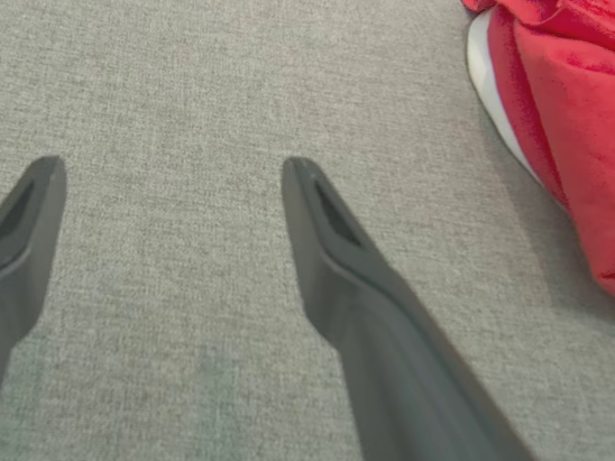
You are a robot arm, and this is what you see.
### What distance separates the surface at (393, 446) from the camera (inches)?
2.9

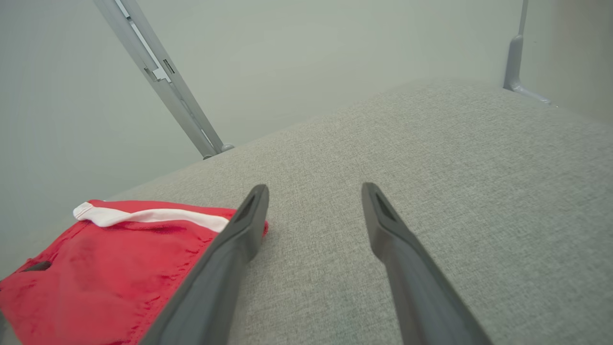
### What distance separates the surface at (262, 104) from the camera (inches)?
26.3

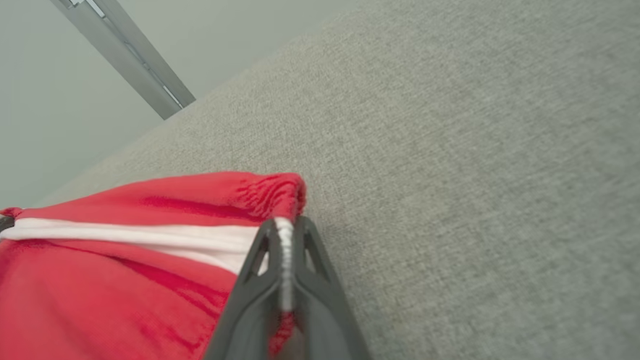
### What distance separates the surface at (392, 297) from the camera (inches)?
4.0

